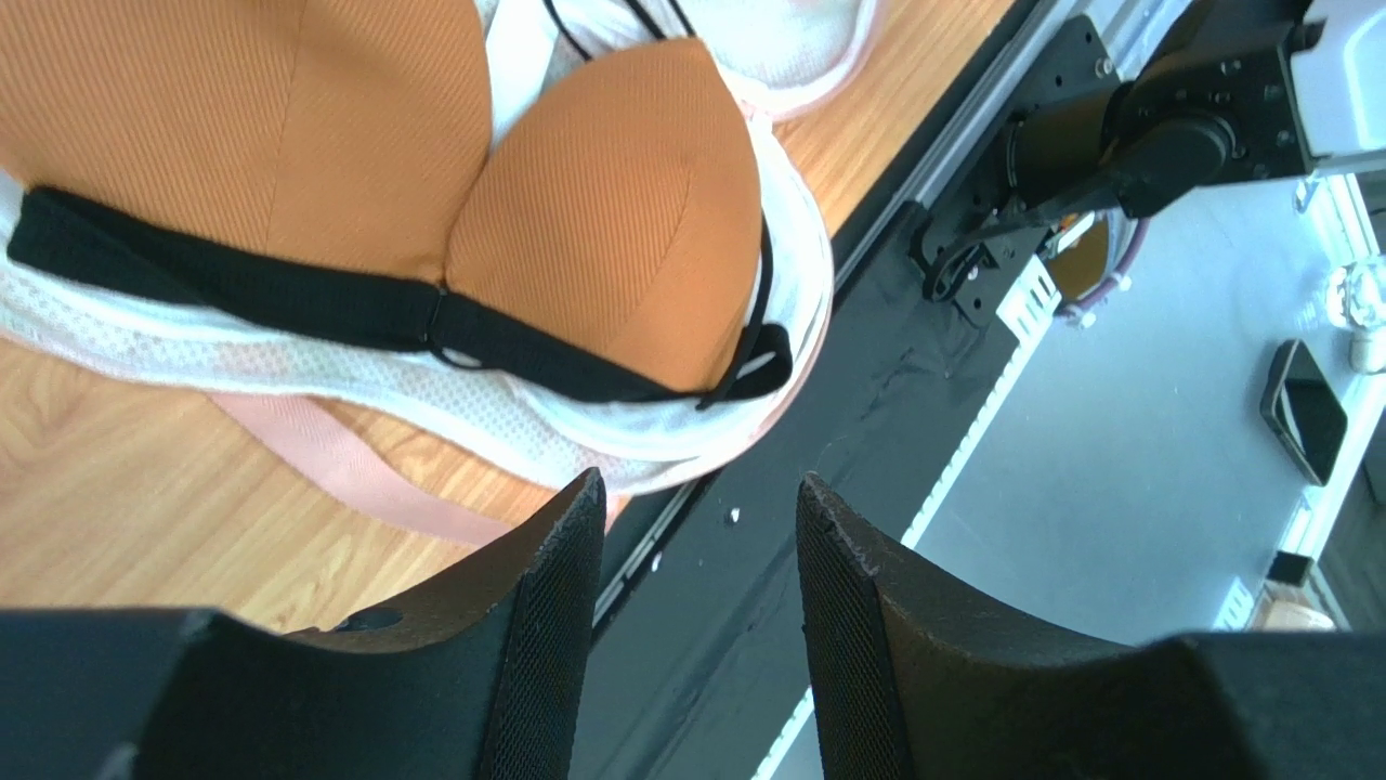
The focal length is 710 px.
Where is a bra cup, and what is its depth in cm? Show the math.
Pixel: (603, 245)
Opposite edges: (570, 342), (703, 46)
Apparent size = sqrt((703 - 570)^2 + (342 - 46)^2) = 325 px
Physical size: about 12.3 cm
Distance = focal length * physical size / apparent size = 710 * 12.3 / 325 = 26.9 cm
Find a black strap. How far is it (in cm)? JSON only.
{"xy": [83, 242], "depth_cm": 19.7}
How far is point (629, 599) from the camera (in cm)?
31.2
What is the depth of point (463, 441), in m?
0.260
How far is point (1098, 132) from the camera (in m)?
0.342
